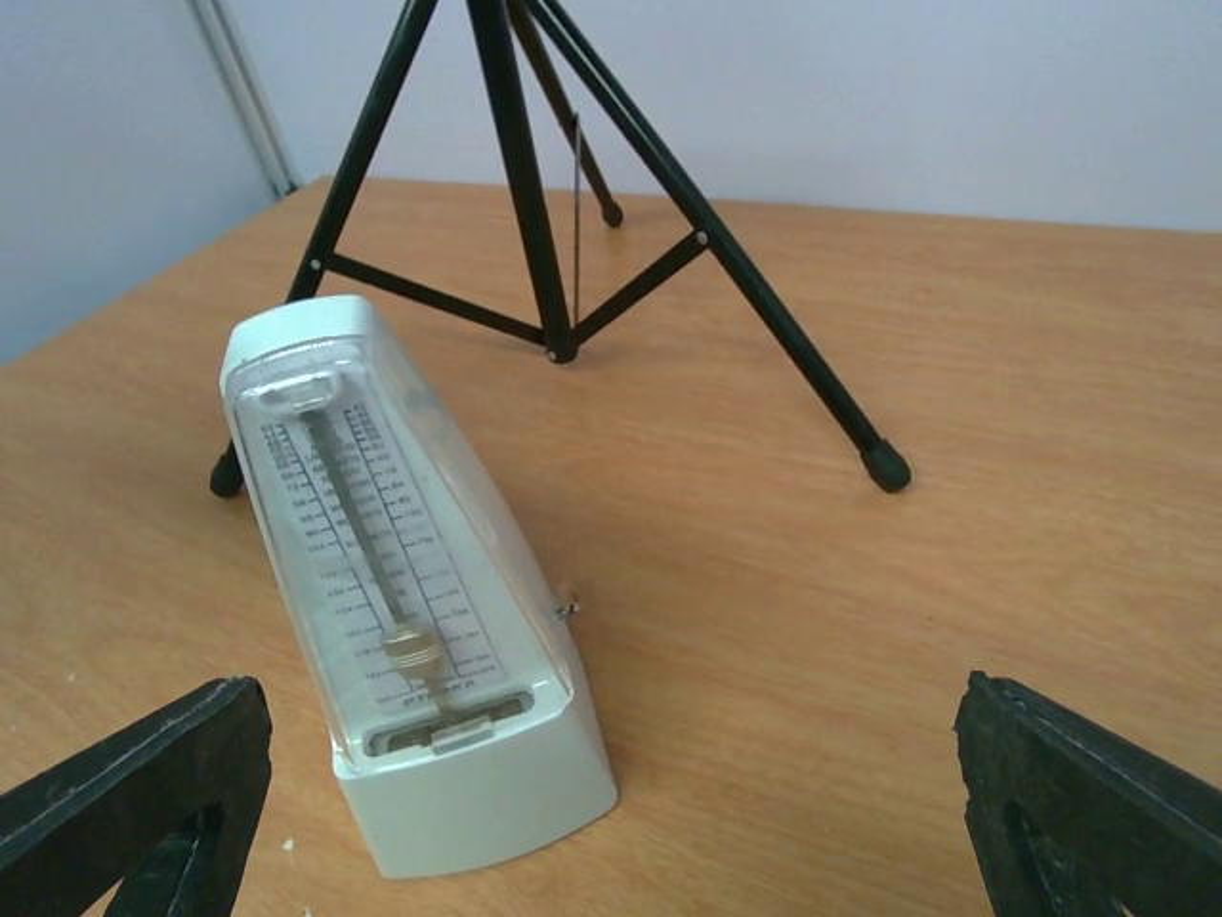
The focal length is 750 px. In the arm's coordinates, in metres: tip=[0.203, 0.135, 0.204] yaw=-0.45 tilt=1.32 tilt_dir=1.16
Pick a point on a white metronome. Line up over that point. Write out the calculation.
White metronome: pixel (468, 759)
Where the gripper would land: below the image
Offset right in the image: about -0.067 m
Offset up in the image: about 0.071 m
Image right, in the arm's axes = (cos(yaw), sin(yaw)) = (cos(-0.45), sin(-0.45)) = (0.900, -0.435)
Image up, in the arm's axes = (-sin(yaw), cos(yaw)) = (0.435, 0.900)
Move = offset right * image right + offset up * image up = -0.067 * (0.900, -0.435) + 0.071 * (0.435, 0.900) = (-0.029, 0.093) m
Target = tip + move = (0.203, 0.135) + (-0.029, 0.093) = (0.174, 0.228) m
Distance to move = sqrt((-0.029)^2 + 0.093^2) = 0.097 m
Lined up before the move (within 0.02 m)? 0.097 >= 0.02, so no
